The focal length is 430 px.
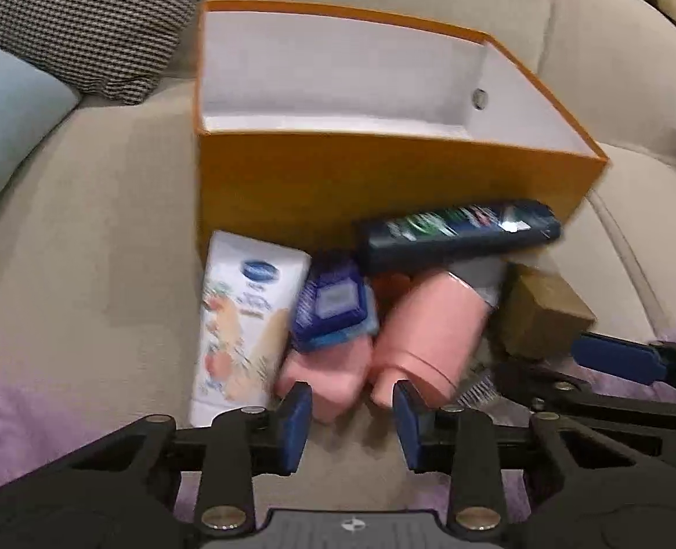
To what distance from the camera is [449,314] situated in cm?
24.3

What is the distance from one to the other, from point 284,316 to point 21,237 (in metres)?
0.223

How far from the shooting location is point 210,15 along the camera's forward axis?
31.3cm

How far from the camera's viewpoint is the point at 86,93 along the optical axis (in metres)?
0.382

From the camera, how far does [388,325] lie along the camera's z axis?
248mm

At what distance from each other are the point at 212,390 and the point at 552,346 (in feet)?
0.710

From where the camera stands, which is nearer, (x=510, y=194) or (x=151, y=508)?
(x=151, y=508)

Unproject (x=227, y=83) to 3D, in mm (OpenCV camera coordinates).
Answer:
(-106, -182, 374)

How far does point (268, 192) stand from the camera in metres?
0.229

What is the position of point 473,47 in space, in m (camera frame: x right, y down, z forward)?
(0.138, -0.239, 0.392)

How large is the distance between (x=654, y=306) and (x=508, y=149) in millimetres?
289

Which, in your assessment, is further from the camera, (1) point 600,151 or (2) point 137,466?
(1) point 600,151

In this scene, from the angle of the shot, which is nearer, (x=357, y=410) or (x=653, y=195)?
(x=357, y=410)

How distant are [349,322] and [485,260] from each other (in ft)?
0.364

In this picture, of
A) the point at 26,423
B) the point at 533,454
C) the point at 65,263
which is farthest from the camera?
the point at 65,263

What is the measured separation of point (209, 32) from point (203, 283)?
0.734 feet

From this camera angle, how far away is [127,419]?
217mm

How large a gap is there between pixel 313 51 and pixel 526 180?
0.233 metres

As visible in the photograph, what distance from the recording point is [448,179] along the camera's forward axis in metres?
0.251

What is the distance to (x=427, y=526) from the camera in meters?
0.058

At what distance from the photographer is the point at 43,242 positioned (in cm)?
26.9

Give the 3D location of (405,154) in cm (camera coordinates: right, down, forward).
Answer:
(3.6, -6.5, 22.7)

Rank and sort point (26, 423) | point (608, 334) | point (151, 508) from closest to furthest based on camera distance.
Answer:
point (151, 508) < point (26, 423) < point (608, 334)
